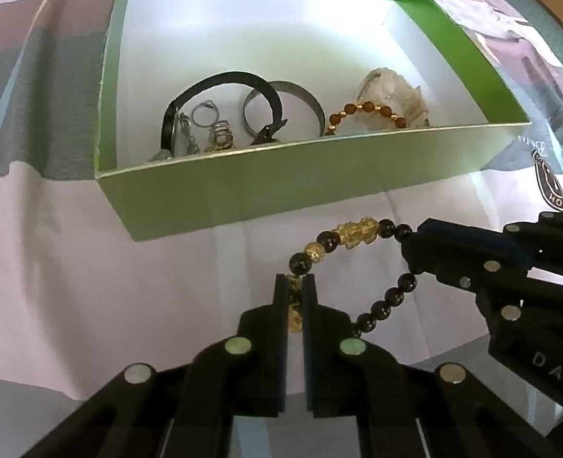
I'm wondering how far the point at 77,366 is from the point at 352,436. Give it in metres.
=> Around 0.148m, point to point.
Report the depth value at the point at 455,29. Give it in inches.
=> Around 8.2in.
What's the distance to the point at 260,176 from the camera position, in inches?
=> It's about 5.4in away.
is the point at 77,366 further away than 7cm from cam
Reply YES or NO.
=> YES.
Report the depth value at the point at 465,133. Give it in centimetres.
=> The depth is 15.7cm.
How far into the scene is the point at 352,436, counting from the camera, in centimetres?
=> 14.7cm from the camera.
